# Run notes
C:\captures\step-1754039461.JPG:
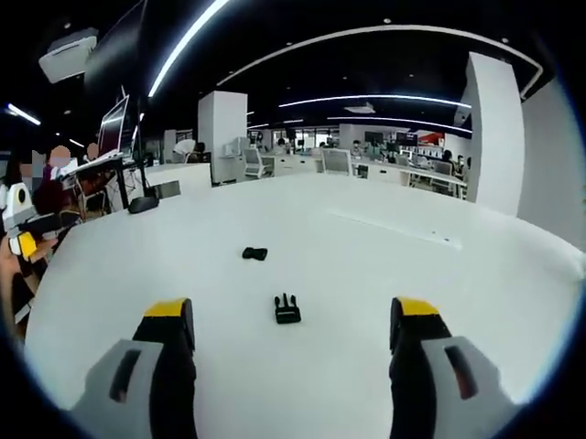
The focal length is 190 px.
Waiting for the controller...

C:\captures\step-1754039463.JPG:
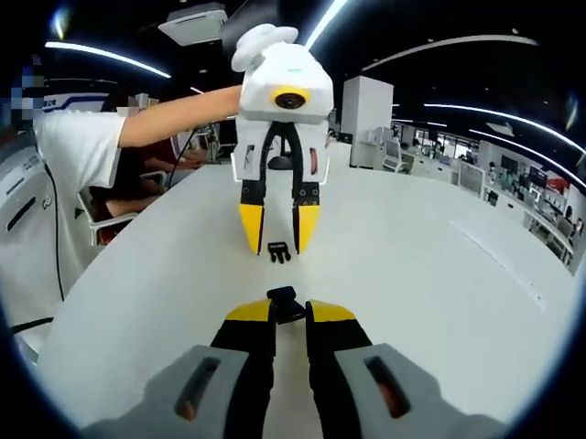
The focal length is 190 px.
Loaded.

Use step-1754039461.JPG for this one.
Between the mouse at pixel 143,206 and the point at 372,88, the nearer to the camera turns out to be the mouse at pixel 143,206.
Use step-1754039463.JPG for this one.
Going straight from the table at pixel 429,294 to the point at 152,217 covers 38.6 cm.
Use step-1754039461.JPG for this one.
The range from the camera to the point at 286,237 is 29.2 cm.
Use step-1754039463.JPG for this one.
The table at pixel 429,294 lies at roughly 14.2 cm from the camera.
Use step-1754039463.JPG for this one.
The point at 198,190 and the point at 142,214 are 13.8 cm apart.
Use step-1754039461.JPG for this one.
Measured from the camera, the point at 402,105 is 381.2 cm away.
